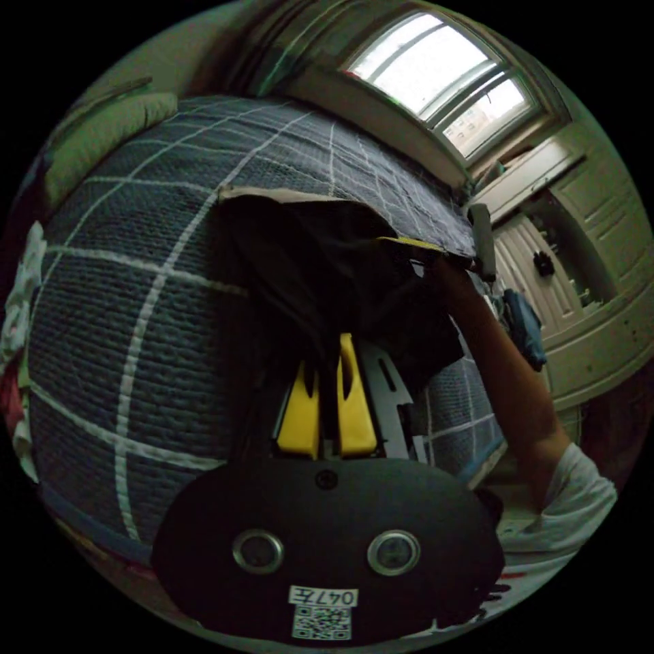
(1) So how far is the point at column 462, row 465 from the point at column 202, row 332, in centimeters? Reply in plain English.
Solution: The distance separating the point at column 462, row 465 and the point at column 202, row 332 is roughly 53.8 cm.
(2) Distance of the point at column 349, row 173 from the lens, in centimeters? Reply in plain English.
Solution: The point at column 349, row 173 is at a depth of 53.3 cm.
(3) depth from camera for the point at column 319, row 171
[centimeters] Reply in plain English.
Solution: The point at column 319, row 171 sits 40.7 cm from the camera.
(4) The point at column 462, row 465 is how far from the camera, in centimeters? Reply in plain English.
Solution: From the lens, the point at column 462, row 465 is about 30.8 cm away.
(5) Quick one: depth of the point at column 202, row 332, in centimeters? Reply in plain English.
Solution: The camera is separated from the point at column 202, row 332 by 17.3 cm.
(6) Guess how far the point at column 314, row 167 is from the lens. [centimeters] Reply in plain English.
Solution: In camera coordinates, the point at column 314, row 167 has a depth of 40.6 cm.
